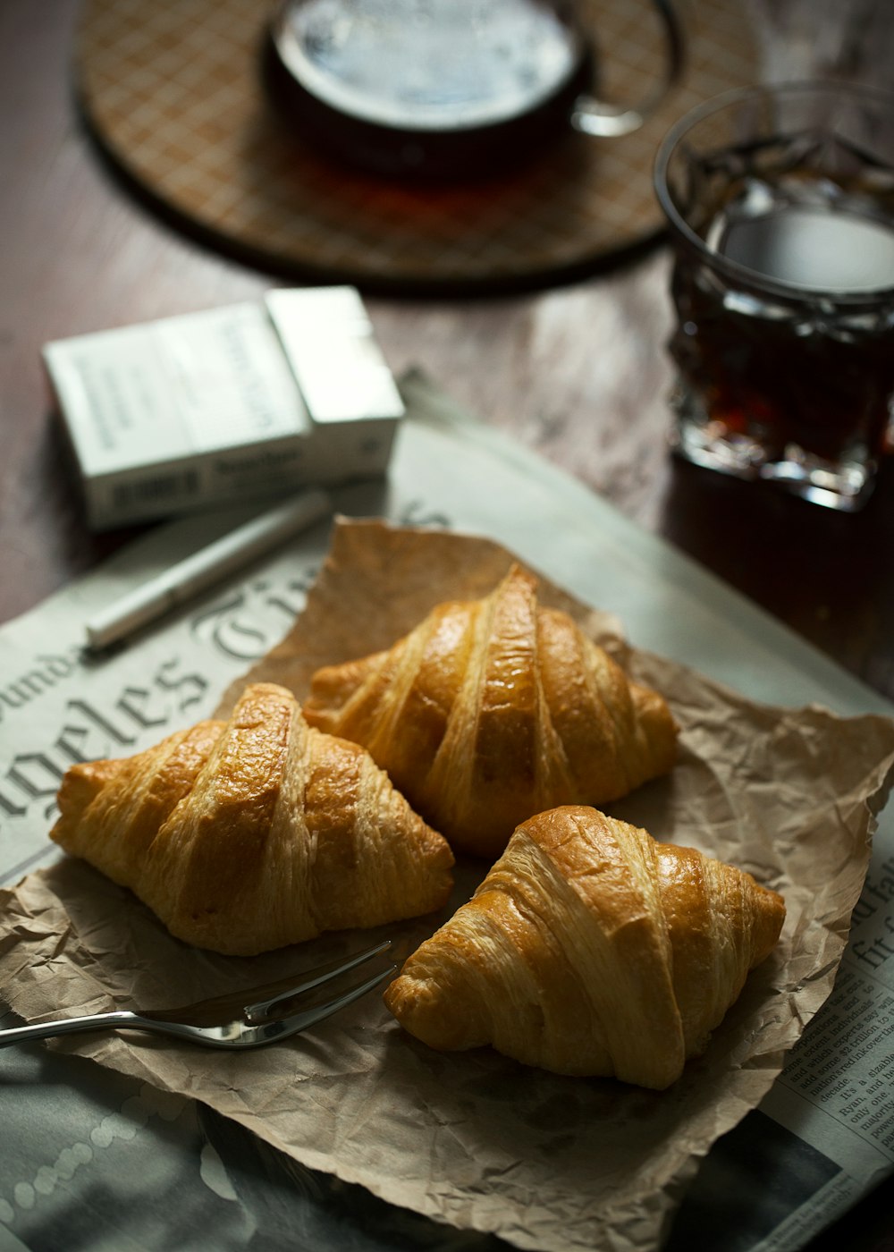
the croissant near (257, 830) z distance from camera: 43.3 centimeters.
the fork tine near (315, 982) z distance from camera: 43.6 centimeters.
the white cigarette pack z distance from camera: 53.5 centimeters.
the cigarette z distance from camera: 51.8 centimeters.
grip width for the cigarette: 0.9 centimeters.
Euclidean distance the fork tine near (315, 982) to the cigarette near (204, 569): 13.0 centimeters.
the white cigarette pack len: 9.0 centimeters.
the white cigarette pack real width: 5.2 centimeters.
